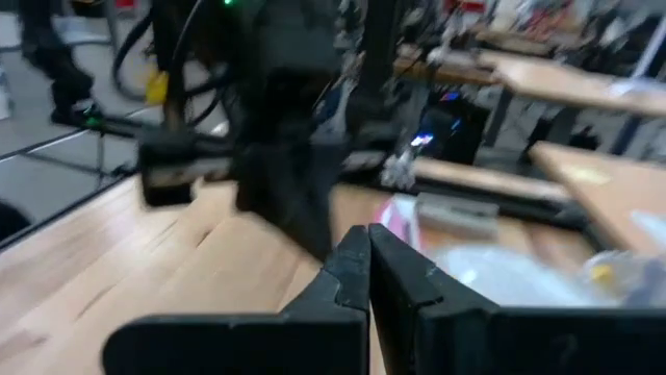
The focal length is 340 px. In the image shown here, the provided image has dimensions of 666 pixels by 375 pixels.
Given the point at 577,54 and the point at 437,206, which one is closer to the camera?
the point at 437,206

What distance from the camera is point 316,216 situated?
0.651ft

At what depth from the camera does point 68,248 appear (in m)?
0.380

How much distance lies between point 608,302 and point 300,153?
237 mm

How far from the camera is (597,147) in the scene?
263.8 centimetres

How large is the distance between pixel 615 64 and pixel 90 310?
424.6 centimetres

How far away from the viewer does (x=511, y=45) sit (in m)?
3.430

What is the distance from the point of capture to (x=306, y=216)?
19.6 cm

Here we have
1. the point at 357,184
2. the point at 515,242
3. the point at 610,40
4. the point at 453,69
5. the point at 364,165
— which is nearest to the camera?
the point at 364,165

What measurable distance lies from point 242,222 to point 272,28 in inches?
12.57

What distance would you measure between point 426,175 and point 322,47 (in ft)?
1.548

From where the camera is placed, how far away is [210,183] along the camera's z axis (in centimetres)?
21.9

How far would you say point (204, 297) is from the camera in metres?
0.346

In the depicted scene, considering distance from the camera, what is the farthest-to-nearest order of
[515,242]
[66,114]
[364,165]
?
[66,114] > [515,242] > [364,165]

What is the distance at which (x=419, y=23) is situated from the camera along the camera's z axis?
82.38 inches

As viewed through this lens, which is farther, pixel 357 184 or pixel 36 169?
pixel 36 169

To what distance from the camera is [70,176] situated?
1.891 meters

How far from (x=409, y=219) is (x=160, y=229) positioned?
12.88 inches

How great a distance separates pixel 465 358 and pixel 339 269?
3.5 cm

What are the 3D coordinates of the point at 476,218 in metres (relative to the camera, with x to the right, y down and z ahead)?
(0.216, 0.049, 0.504)

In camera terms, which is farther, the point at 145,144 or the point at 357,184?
the point at 357,184

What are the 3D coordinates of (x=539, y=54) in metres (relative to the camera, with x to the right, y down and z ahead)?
(2.102, -1.319, 3.375)

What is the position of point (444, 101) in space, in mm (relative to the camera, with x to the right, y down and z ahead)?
(776, -574, 2307)
